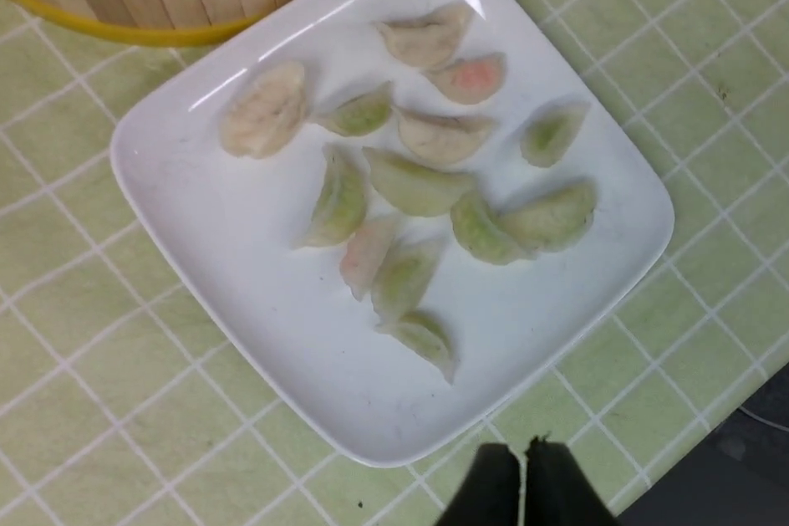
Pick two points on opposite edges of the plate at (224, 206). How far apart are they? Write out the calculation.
Physical size ≈ 23.8 cm
Opposite edges: (224, 330), (564, 61)
Size in pixels = √((564 - 224)² + (330 - 61)²) = 434 px
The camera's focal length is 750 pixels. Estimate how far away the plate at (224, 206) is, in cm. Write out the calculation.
Depth = focal length · physical size / size in pixels = 750 · 23.8 / 434 = 41.1 cm
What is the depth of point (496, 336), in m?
0.412
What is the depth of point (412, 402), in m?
0.395
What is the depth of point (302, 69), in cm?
38.8
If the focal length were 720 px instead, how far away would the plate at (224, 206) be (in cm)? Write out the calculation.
Depth = focal length · physical size / size in pixels = 720 · 23.8 / 434 = 39.5 cm
